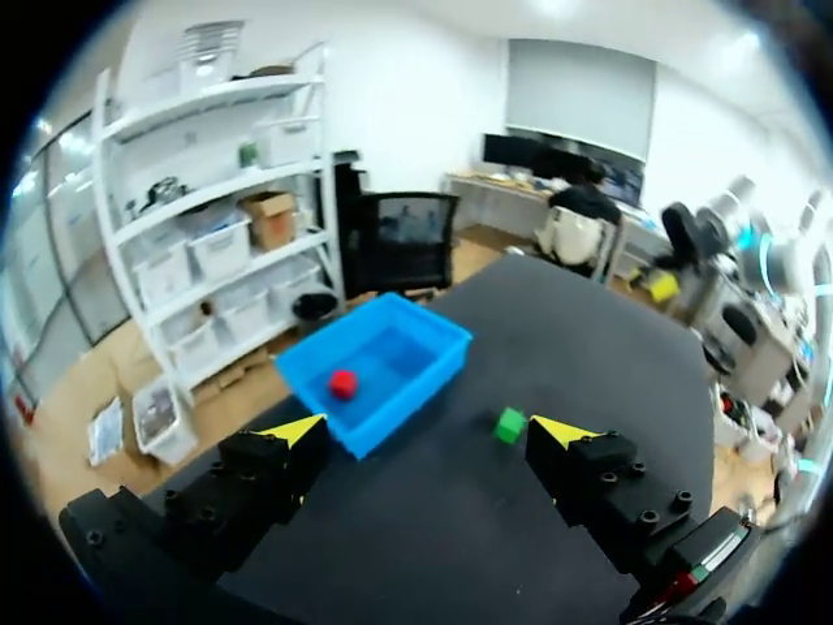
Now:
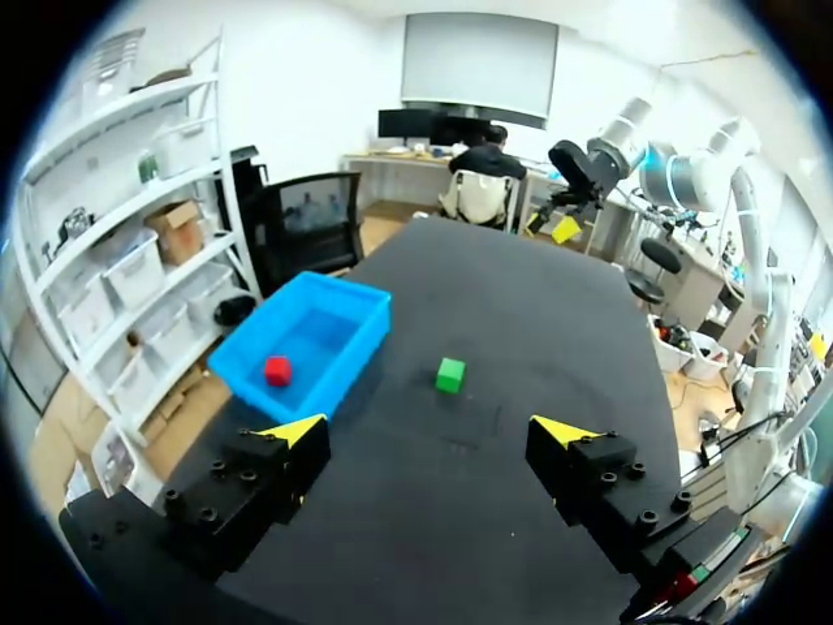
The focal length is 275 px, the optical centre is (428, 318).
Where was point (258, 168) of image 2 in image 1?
[357, 173]
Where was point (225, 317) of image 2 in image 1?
[304, 309]
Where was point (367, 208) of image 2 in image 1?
[464, 230]
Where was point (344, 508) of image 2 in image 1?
[369, 527]
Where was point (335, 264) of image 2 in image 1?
[423, 282]
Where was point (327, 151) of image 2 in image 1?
[429, 167]
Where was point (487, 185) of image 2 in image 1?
[583, 226]
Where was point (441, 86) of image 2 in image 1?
[545, 116]
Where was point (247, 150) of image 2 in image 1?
[350, 154]
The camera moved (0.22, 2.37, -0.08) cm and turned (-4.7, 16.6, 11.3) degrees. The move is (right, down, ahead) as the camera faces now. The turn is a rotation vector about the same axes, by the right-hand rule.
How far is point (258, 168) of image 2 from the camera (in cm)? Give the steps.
In image 1: (357, 173)
Lens distortion: too large to triangulate
Depth by eye ≈ 131.1 cm
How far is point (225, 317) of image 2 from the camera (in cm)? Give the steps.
In image 1: (304, 309)
Lens distortion: too large to triangulate
Depth by eye ≈ 114.3 cm
